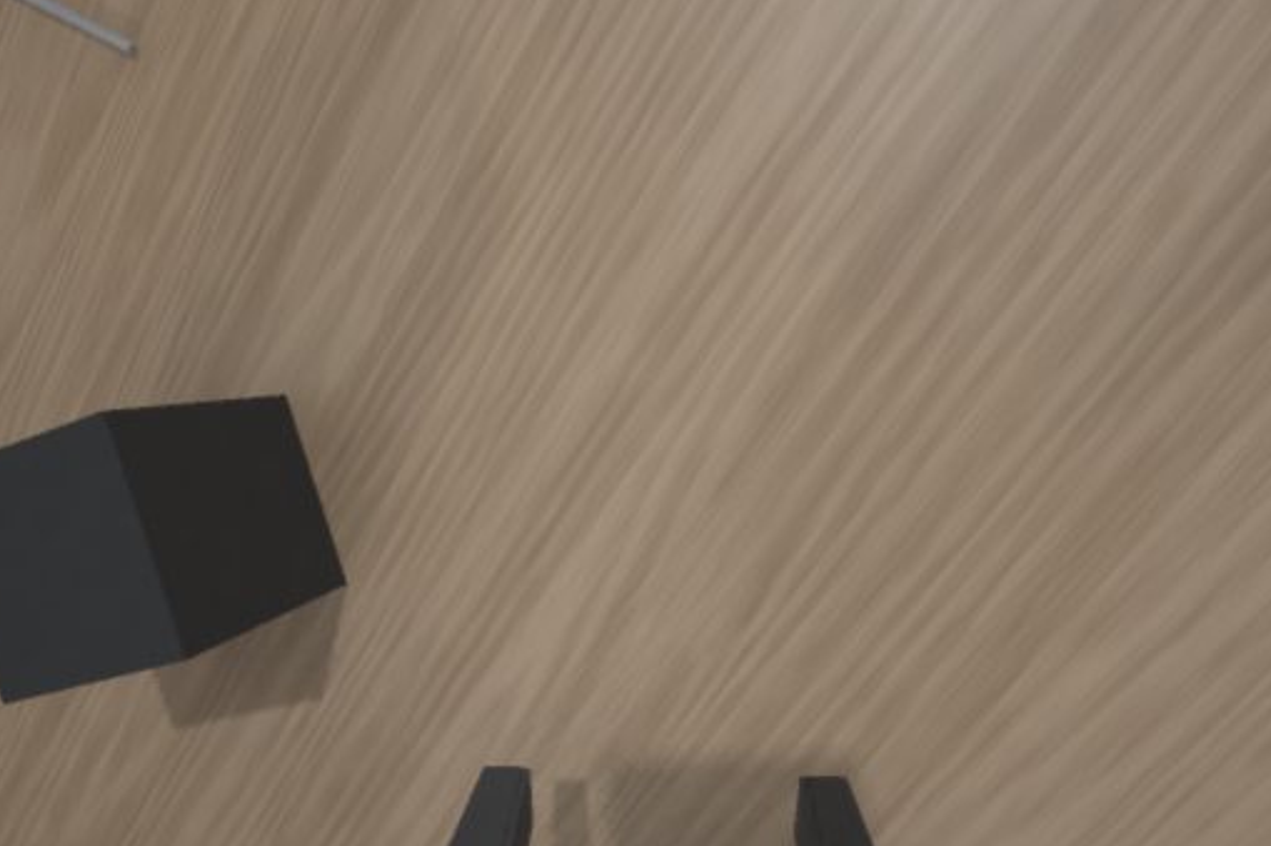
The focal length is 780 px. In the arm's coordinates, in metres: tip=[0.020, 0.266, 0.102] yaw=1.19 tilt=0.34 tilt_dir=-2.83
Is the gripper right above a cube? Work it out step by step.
Cube: pixel (138, 540)
Going straight down, the gripper lands at: (710, 686)
Gap right in the image ≈ -0.097 m
Gap up in the image ≈ 0.037 m
Image right, in the arm's axes = (cos(yaw), sin(yaw)) = (cos(1.19), sin(1.19)) = (0.372, 0.928)
Image up, in the arm's axes = (-sin(yaw), cos(yaw)) = (-0.928, 0.372)
Move = gap right × image right + gap up × image up = -0.097 × (0.372, 0.928) + 0.037 × (-0.928, 0.372) = (-0.070, -0.076) m
Target = tip + move = (0.020, 0.266) + (-0.070, -0.076) = (-0.050, 0.190) m
Distance to move = √((-0.070)² + (-0.076)²) = 0.103 m
Lined up (within 0.02 m)? 0.103 ≥ 0.02, so no
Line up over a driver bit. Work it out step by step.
Driver bit: pixel (48, 6)
Going straight down, the gripper lands at: (710, 686)
Gap right in the image ≈ -0.161 m
Gap up in the image ≈ 0.149 m
Image right, in the arm's axes = (cos(yaw), sin(yaw)) = (cos(1.19), sin(1.19)) = (0.372, 0.928)
Image up, in the arm's axes = (-sin(yaw), cos(yaw)) = (-0.928, 0.372)
Move = gap right × image right + gap up × image up = -0.161 × (0.372, 0.928) + 0.149 × (-0.928, 0.372) = (-0.198, -0.094) m
Target = tip + move = (0.020, 0.266) + (-0.198, -0.094) = (-0.178, 0.172) m
Distance to move = √((-0.198)² + (-0.094)²) = 0.219 m
Already lined up (within 0.02 m)? 0.219 ≥ 0.02, so no
